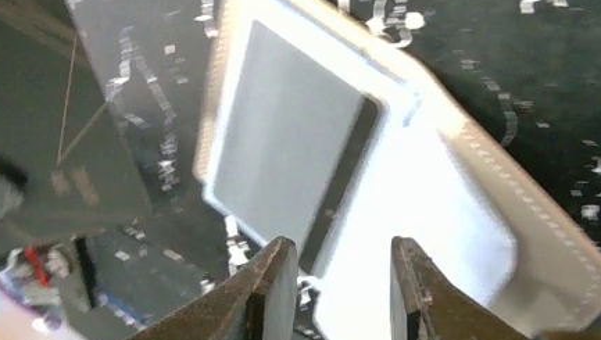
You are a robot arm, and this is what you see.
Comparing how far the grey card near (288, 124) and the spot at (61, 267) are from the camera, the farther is the spot at (61, 267).
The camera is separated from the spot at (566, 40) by 6 in.
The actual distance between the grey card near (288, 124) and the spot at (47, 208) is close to 3 in.
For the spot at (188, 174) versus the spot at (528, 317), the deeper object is the spot at (188, 174).
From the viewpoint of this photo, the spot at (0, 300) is 22 in away.
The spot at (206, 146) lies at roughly 10 in from the camera.
